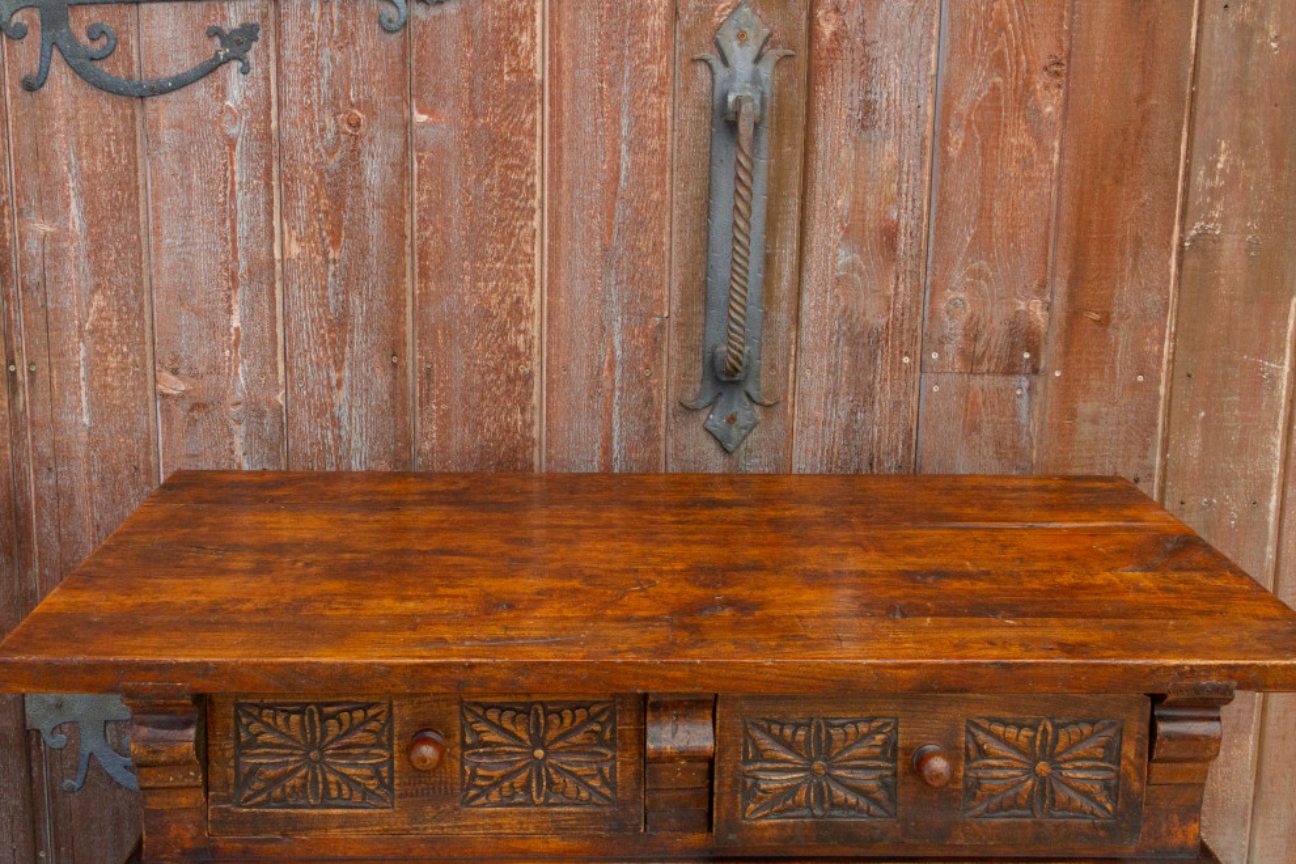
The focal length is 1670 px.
Operator: Longest side of the carved floral panel near [818, 769] — how long? In meters, please. Just the number.
Robot: 0.17
Operator: Which is physically bigger? the carved drawer front near [424, 766] or the twisted iron handle near [740, 237]
Robot: carved drawer front
Operator: What's the range from the camera to the vertical wood plank near [977, 423]? In meters, please. Just the number.
Robot: 2.45
Operator: Check the length of the dark wood joint near [680, 763]. In meters, please. Just the number.
Robot: 0.15
Operator: How long is the carved rosette motif near [313, 756] in actual size? In meters, please. Just the number.
Robot: 0.17
